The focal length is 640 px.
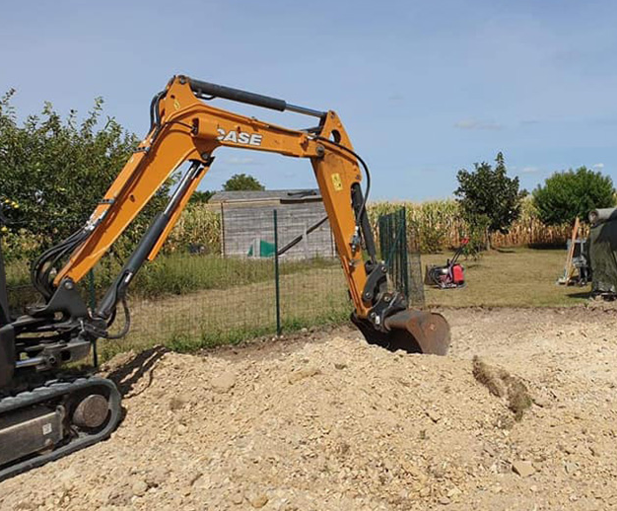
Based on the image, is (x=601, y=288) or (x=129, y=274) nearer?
(x=129, y=274)

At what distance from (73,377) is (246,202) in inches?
891

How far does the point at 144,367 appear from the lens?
22.8 ft

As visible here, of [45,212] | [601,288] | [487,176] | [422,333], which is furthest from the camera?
[487,176]

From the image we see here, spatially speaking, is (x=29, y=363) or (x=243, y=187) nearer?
(x=29, y=363)

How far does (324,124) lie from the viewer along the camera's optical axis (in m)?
7.15

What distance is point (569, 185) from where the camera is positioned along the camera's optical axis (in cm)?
3242

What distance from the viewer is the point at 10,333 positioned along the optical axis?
4955mm

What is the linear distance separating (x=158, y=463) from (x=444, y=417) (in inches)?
96.4

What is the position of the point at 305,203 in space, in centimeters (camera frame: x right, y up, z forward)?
(-14, 209, 2586)

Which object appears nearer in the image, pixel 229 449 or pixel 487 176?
pixel 229 449

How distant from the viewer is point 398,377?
620cm

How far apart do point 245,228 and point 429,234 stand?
38.6 feet

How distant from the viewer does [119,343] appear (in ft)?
31.5

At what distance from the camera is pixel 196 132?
19.5 feet

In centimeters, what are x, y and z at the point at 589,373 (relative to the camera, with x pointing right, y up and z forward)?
(346, -145, 783)

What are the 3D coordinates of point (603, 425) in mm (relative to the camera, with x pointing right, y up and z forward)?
(2562, -1476, 5529)

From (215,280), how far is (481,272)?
10436mm

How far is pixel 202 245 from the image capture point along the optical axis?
22.6m

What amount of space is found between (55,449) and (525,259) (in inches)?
925

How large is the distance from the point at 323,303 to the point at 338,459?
27.0 ft

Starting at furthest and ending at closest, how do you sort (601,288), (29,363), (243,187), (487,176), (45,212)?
(243,187) > (487,176) > (601,288) > (45,212) > (29,363)

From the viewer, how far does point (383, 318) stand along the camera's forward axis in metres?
7.15
